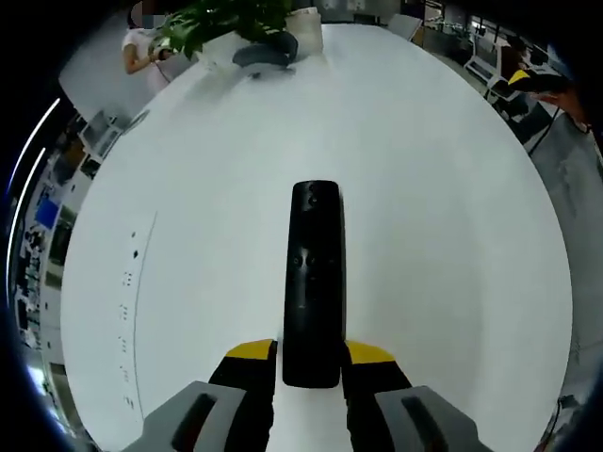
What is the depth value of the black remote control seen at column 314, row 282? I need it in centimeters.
12.6 cm
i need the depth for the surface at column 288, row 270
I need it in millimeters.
137 mm
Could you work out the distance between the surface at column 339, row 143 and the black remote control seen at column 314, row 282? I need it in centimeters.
15.0 cm
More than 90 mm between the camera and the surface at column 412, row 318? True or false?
True
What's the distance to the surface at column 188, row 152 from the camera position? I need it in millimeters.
234 mm
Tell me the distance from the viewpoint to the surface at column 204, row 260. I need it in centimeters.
16.6 cm
